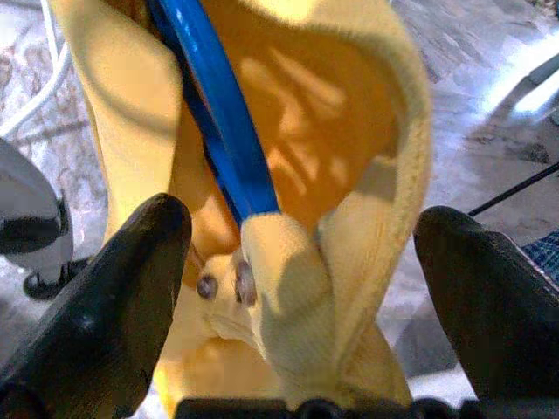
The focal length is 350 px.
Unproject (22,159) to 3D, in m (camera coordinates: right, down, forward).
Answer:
(-0.322, -0.057, 0.437)

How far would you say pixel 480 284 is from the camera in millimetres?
72

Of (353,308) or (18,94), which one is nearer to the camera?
(353,308)

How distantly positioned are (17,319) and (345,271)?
86.1 cm

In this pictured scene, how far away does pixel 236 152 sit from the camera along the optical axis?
0.300ft

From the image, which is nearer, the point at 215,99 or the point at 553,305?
the point at 553,305

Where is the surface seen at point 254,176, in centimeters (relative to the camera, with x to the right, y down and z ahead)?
(-0.7, -0.8, 9.4)

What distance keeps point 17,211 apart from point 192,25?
459 millimetres

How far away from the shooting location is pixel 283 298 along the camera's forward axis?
0.067m

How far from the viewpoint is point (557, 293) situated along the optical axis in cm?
6.9

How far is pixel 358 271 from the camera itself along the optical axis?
0.066 meters

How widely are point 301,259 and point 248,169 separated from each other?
0.112 ft

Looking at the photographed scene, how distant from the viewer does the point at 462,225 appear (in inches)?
3.34

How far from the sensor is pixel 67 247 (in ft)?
1.818

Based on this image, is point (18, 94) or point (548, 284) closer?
point (548, 284)

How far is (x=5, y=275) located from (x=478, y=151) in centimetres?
137.1

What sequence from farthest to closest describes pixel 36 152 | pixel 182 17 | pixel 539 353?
pixel 36 152
pixel 182 17
pixel 539 353

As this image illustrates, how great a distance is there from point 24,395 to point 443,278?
0.277ft

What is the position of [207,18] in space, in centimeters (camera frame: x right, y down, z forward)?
(-1.9, -4.8, 9.0)

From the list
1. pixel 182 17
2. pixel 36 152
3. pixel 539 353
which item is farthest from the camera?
pixel 36 152

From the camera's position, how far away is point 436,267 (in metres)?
0.090

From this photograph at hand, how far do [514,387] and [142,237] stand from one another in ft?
0.251

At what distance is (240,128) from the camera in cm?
9.1
